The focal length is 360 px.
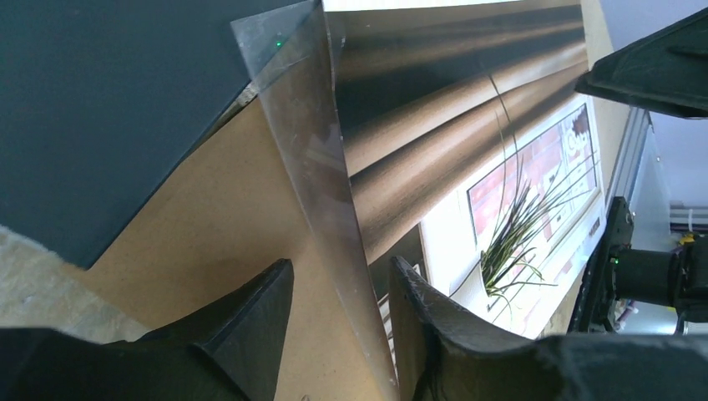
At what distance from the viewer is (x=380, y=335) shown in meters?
0.197

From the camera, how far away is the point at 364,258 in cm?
17.6

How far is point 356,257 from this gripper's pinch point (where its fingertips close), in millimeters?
33

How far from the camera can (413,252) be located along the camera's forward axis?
205 mm

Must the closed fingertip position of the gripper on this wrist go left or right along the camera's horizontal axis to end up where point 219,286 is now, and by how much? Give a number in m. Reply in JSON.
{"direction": "left", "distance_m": 0.050}

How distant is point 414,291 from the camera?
0.337 ft

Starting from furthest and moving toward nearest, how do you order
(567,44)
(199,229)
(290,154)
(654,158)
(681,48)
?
(654,158)
(567,44)
(681,48)
(290,154)
(199,229)

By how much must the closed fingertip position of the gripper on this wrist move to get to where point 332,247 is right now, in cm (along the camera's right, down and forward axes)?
(-0.5, -0.3, 3.1)

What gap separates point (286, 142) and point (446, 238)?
0.122 m

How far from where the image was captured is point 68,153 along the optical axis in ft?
0.278

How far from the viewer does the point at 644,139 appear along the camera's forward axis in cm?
56.1

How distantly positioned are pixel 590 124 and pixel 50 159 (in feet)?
1.598

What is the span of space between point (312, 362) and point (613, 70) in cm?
22.8

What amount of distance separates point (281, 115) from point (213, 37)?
5.1 centimetres

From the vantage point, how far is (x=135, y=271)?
0.129 meters

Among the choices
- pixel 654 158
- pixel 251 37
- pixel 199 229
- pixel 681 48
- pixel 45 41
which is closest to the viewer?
pixel 45 41

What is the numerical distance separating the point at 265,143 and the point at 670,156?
28.41 inches

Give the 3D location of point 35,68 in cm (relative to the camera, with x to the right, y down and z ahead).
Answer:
(-7.4, -3.1, 8.1)

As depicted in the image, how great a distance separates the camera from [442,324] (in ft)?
0.258

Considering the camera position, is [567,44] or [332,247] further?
[567,44]

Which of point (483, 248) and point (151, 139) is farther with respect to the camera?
point (483, 248)

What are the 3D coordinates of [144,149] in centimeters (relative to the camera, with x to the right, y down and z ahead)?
(-5.7, -1.4, 9.5)

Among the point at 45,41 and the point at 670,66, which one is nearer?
the point at 45,41

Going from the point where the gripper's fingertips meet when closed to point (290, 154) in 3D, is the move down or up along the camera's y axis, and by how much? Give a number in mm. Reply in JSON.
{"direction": "up", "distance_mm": 47}

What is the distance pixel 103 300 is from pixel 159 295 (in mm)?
17

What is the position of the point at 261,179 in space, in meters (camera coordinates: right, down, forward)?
(-0.043, -0.011, 0.158)

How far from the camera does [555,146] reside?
0.349 m
